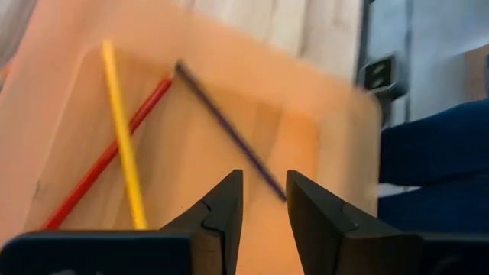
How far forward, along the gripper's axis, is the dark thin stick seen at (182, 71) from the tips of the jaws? 4.8 in
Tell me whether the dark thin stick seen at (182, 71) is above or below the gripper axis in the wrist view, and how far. up 1.5 in
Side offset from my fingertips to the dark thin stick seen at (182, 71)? left 2.6 in
